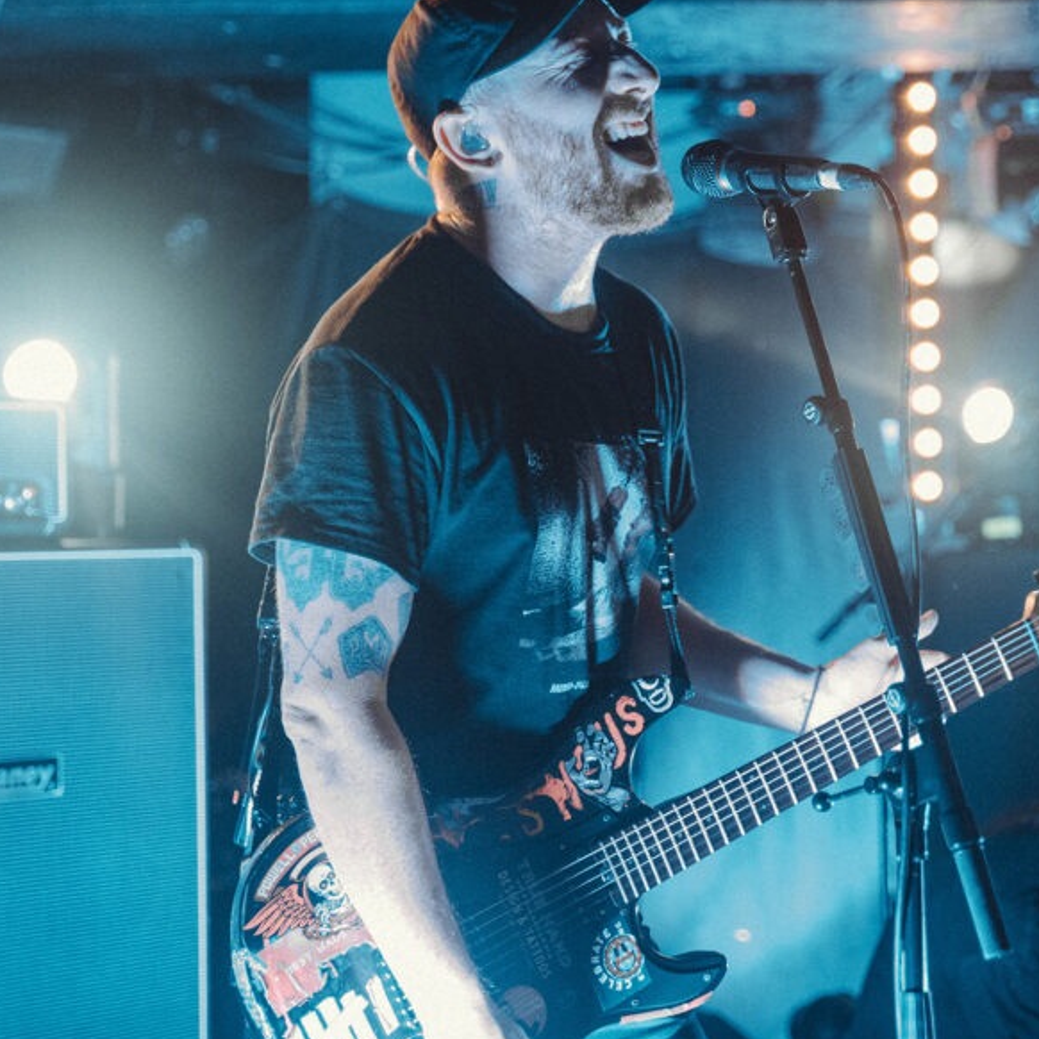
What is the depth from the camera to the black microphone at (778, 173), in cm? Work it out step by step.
Edges: (681, 169), (873, 173)
Physical size across the view: about 29.0 cm
Apparent size = sqrt((873 - 681)^2 + (173 - 169)^2) = 192 px
Focal length: about 1260 px
Depth = focal length * physical size / apparent size = 1260 * 29.0 / 192 = 190.3 cm
